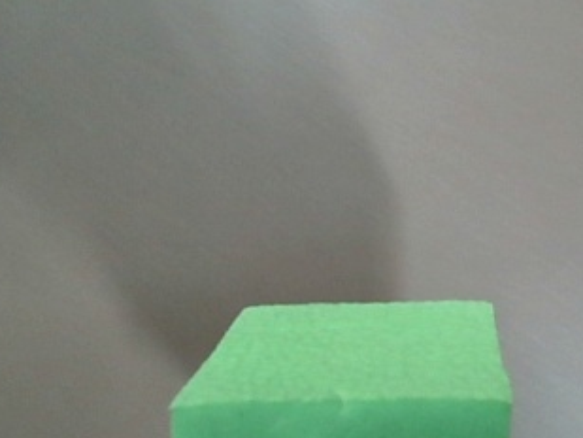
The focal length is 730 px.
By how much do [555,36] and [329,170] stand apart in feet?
0.262

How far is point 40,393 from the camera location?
238 mm

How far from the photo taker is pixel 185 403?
4.83 inches

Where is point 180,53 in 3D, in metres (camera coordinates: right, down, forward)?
(-0.032, -0.049, 0.222)

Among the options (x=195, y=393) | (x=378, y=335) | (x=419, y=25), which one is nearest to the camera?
(x=195, y=393)

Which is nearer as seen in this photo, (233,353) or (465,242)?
(233,353)

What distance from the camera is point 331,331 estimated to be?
0.494 feet

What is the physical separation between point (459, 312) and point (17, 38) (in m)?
0.152

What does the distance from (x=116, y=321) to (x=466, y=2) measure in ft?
0.471

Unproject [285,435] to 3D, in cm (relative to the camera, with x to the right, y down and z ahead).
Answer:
(-0.1, 3.5, 11.8)

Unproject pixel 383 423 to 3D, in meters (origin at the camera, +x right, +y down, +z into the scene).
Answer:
(0.015, 0.032, 0.115)

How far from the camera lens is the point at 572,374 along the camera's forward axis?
0.738ft

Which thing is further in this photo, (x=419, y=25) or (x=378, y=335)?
(x=419, y=25)

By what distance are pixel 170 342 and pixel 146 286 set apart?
0.019 metres

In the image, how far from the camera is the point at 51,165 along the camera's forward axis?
229 mm

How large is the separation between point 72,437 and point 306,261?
0.091 metres

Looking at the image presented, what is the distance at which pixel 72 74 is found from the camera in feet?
0.739

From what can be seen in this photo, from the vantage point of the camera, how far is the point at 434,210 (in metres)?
0.222

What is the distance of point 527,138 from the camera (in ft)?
0.712

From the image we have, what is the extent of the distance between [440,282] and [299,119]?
0.066 metres

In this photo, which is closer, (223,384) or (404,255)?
(223,384)

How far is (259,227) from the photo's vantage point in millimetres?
226

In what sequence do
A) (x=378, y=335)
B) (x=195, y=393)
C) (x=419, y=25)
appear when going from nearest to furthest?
(x=195, y=393), (x=378, y=335), (x=419, y=25)
